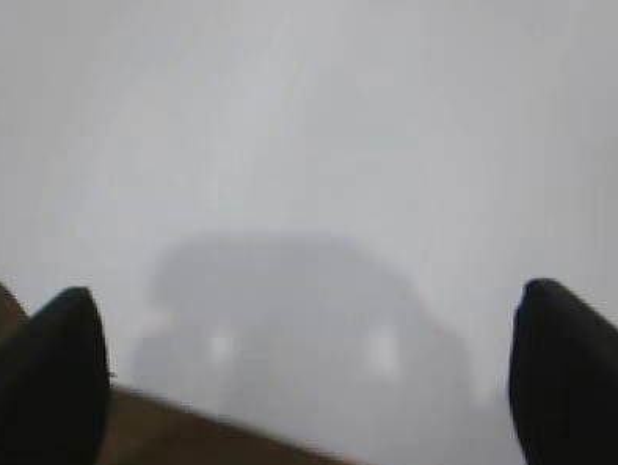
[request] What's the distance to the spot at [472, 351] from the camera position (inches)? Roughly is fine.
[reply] 11in
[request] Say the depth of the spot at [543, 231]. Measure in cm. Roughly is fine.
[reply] 28cm
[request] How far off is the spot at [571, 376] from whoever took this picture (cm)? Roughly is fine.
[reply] 10cm
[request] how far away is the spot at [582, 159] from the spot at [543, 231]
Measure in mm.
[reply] 35mm
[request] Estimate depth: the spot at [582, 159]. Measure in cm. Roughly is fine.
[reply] 29cm
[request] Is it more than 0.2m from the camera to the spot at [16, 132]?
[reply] yes
